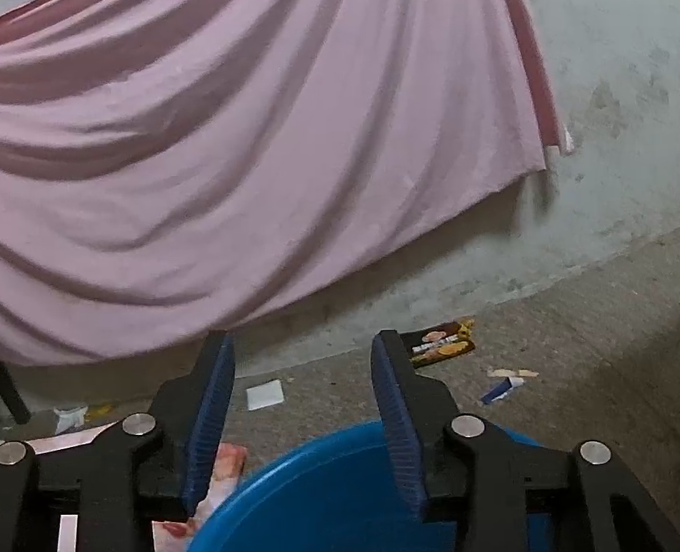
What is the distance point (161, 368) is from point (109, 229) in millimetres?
445

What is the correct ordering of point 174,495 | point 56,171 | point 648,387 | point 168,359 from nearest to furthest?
point 174,495
point 648,387
point 56,171
point 168,359

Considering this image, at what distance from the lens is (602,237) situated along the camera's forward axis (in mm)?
1161

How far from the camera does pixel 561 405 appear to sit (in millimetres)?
816

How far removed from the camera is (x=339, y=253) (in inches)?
39.53

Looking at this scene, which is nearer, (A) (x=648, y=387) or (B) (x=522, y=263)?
(A) (x=648, y=387)

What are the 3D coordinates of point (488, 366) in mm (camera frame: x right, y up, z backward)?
(357, -221, -997)

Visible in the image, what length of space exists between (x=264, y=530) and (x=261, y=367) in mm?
920

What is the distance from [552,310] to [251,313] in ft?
2.596

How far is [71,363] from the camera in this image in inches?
39.28

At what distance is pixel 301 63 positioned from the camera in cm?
86.8

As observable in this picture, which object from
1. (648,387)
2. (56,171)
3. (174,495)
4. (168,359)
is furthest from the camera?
(168,359)

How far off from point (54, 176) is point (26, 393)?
0.790 m

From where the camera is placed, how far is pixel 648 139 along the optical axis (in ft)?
3.456

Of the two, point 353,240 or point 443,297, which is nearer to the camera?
point 353,240

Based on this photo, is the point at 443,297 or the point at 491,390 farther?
the point at 443,297

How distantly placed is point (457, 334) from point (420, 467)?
1116 millimetres

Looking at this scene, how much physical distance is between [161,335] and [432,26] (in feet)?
3.147

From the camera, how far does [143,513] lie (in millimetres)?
64

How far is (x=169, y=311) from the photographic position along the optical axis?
99.3 centimetres

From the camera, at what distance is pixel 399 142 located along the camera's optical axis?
0.925 meters

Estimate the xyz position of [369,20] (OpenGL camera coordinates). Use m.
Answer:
(0.075, 0.547, -0.834)

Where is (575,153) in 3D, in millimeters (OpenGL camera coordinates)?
(655, 316, -1050)
